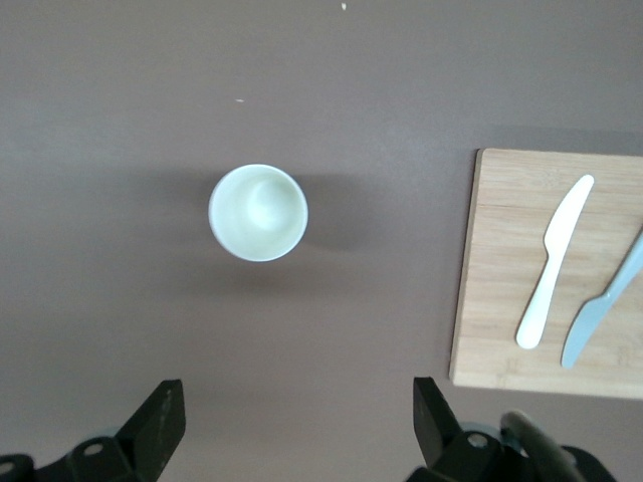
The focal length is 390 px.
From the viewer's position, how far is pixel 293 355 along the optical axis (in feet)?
1.329

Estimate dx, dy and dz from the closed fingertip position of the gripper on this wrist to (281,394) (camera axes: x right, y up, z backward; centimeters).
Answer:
(-3.4, -10.2, -24.9)

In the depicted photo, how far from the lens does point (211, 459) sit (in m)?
0.429

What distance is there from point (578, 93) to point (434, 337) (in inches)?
10.48

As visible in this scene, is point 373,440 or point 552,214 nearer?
point 552,214

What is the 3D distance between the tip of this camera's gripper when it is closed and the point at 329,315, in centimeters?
23.4

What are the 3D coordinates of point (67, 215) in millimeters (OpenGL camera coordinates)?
(-258, 27, -388)

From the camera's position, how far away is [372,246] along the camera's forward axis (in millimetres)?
383

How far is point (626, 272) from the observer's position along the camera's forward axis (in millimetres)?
362

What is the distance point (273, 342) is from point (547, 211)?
29.5 centimetres

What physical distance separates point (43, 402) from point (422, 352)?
0.416 m

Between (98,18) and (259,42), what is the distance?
0.151m

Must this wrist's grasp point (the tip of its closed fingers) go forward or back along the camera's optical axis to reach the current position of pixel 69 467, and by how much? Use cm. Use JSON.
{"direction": "back", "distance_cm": 6.6}

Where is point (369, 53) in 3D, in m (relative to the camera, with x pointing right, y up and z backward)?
(0.041, 0.173, -0.353)

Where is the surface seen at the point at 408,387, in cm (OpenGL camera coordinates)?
(8.9, -15.2, -40.7)

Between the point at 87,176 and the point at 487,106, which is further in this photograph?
the point at 87,176

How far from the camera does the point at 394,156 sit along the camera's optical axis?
0.368 m

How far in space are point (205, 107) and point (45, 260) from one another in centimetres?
23.0

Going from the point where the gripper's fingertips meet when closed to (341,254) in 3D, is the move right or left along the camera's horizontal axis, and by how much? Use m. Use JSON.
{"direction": "right", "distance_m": 0.028}

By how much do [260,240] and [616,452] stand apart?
43.5 cm

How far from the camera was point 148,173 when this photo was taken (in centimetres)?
37.9

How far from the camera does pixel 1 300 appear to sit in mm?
406

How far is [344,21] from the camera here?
349 mm

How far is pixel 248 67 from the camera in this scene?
35.9 cm

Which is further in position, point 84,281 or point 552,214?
point 84,281
